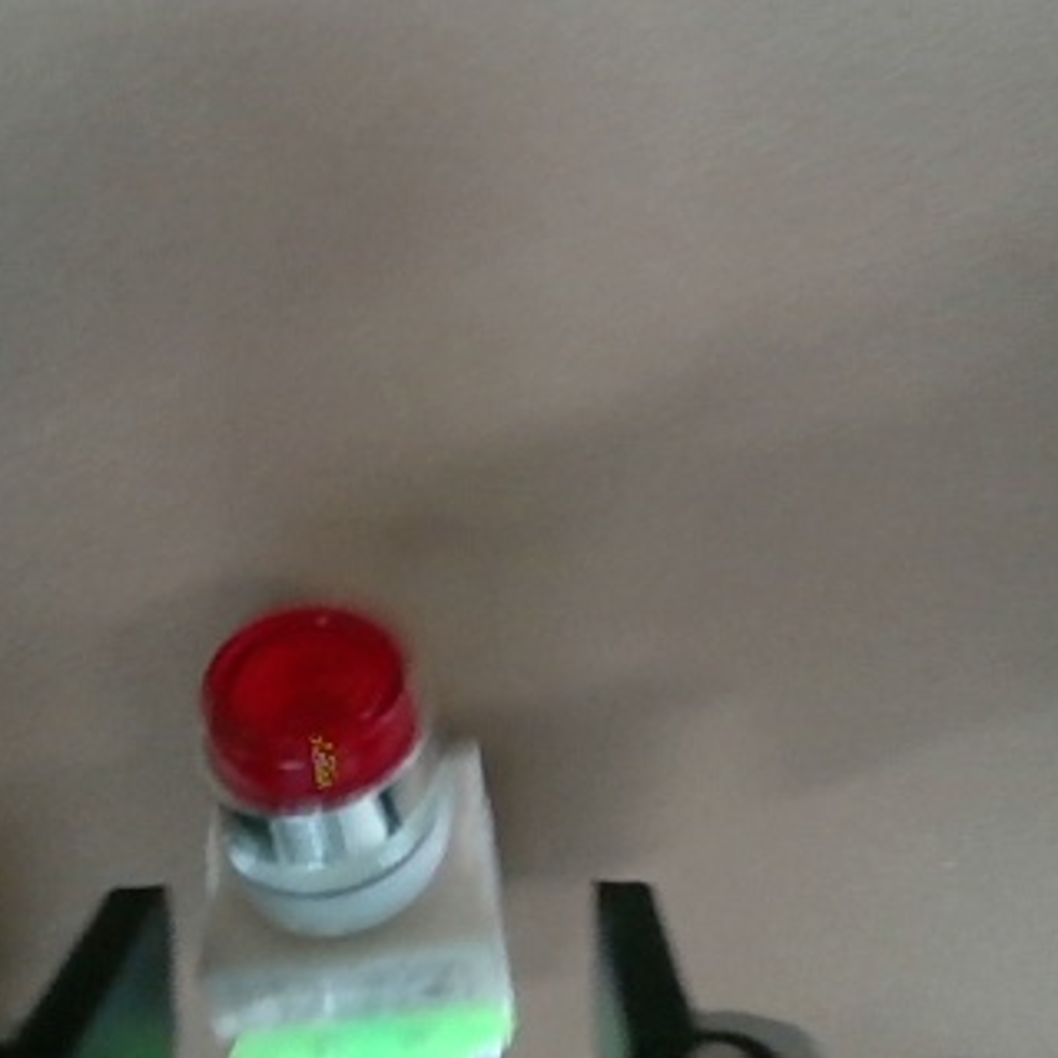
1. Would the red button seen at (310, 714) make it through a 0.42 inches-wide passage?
No
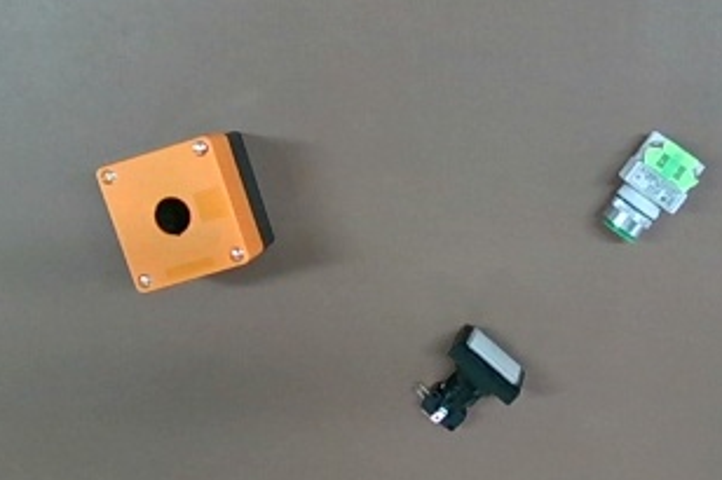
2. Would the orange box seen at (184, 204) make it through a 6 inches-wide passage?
Yes
